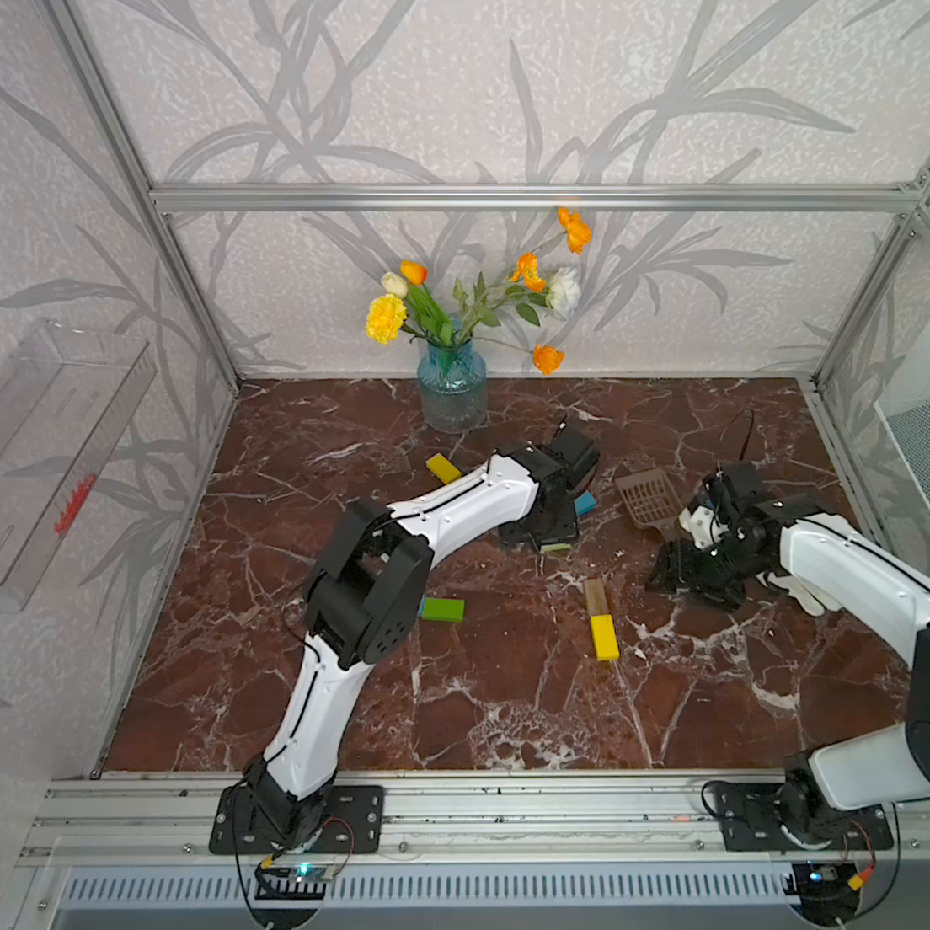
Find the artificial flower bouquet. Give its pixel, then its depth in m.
(400, 309), 0.924 m
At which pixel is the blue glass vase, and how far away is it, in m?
(452, 381), 1.059 m
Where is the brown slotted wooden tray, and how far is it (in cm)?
(653, 501), 105.2 cm
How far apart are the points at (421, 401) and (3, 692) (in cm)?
69.3
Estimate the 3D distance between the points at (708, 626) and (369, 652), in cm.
56.7
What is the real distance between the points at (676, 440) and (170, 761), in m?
0.915
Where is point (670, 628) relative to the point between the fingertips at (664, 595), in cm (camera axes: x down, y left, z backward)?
5.8, -2.0, -3.8
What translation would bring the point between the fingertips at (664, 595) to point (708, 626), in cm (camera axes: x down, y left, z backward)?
5.5, -7.5, -3.6
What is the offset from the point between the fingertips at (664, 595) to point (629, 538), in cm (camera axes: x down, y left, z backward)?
-5.6, 2.1, -13.4
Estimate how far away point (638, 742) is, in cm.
81.1
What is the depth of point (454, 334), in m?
1.041
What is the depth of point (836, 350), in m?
1.197
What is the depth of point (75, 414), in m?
0.759
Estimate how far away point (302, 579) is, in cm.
96.4
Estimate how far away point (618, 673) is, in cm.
86.9
